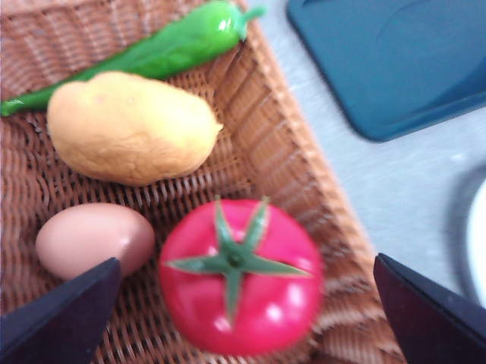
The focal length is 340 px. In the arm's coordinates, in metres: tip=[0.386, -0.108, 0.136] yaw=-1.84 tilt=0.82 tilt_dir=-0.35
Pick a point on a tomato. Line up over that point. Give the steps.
Tomato: pixel (241, 277)
Spot straight below the gripper: (245, 281)
Gap right in the image ≈ -0.002 m
Gap up in the image ≈ 0.003 m
Image right, in the arm's axes = (cos(yaw), sin(yaw)) = (cos(-1.84), sin(-1.84)) = (-0.266, -0.964)
Image up, in the arm's axes = (-sin(yaw), cos(yaw)) = (0.964, -0.266)
Move = gap right × image right + gap up × image up = -0.002 × (-0.266, -0.964) + 0.003 × (0.964, -0.266) = (0.003, 0.001) m
New position = tip + move = (0.386, -0.108) + (0.003, 0.001) = (0.389, -0.107) m
Length of the move = √(0.003² + 0.001²) = 0.003 m
Lined up before the move (within 0.02 m)? 0.003 < 0.02, so yes
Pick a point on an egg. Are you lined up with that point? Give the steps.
Egg: pixel (93, 238)
Spot straight below the gripper: (245, 281)
Gap right in the image ≈ -0.078 m
Gap up in the image ≈ 0.026 m
Image right, in the arm's axes = (cos(yaw), sin(yaw)) = (cos(-1.84), sin(-1.84)) = (-0.266, -0.964)
Image up, in the arm's axes = (-sin(yaw), cos(yaw)) = (0.964, -0.266)
Move = gap right × image right + gap up × image up = -0.078 × (-0.266, -0.964) + 0.026 × (0.964, -0.266) = (0.046, 0.068) m
New position = tip + move = (0.386, -0.108) + (0.046, 0.068) = (0.432, -0.040) m
Length of the move = √(0.046² + 0.068²) = 0.082 m
Lined up (within 0.02 m)? 0.082 ≥ 0.02, so no
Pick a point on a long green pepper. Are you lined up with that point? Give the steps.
Long green pepper: pixel (144, 54)
Spot straight below the gripper: (245, 281)
Gap right in the image ≈ -0.066 m
Gap up in the image ≈ 0.150 m
Image right, in the arm's axes = (cos(yaw), sin(yaw)) = (cos(-1.84), sin(-1.84)) = (-0.266, -0.964)
Image up, in the arm's axes = (-sin(yaw), cos(yaw)) = (0.964, -0.266)
Move = gap right × image right + gap up × image up = -0.066 × (-0.266, -0.964) + 0.150 × (0.964, -0.266) = (0.162, 0.024) m
New position = tip + move = (0.386, -0.108) + (0.162, 0.024) = (0.548, -0.084) m
Length of the move = √(0.162² + 0.024²) = 0.164 m
Lined up (within 0.02 m)? 0.164 ≥ 0.02, so no
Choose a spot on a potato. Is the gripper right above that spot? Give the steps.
Potato: pixel (130, 127)
Spot straight below the gripper: (245, 281)
Gap right in the image ≈ -0.062 m
Gap up in the image ≈ 0.081 m
Image right, in the arm's axes = (cos(yaw), sin(yaw)) = (cos(-1.84), sin(-1.84)) = (-0.266, -0.964)
Image up, in the arm's axes = (-sin(yaw), cos(yaw)) = (0.964, -0.266)
Move = gap right × image right + gap up × image up = -0.062 × (-0.266, -0.964) + 0.081 × (0.964, -0.266) = (0.095, 0.038) m
New position = tip + move = (0.386, -0.108) + (0.095, 0.038) = (0.481, -0.070) m
Length of the move = √(0.095² + 0.038²) = 0.102 m
Lined up (within 0.02 m)? 0.102 ≥ 0.02, so no
